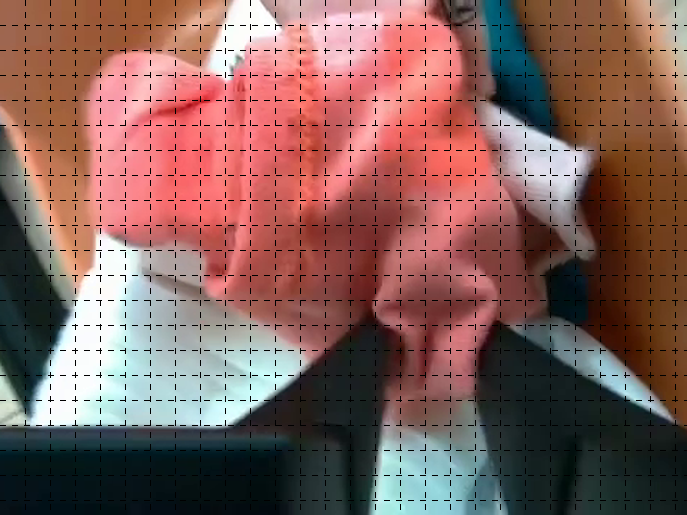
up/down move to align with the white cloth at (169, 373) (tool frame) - 0.4 inches down
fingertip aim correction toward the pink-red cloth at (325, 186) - 0.8 inches left, then 1.5 inches up
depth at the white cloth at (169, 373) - 4.5 inches
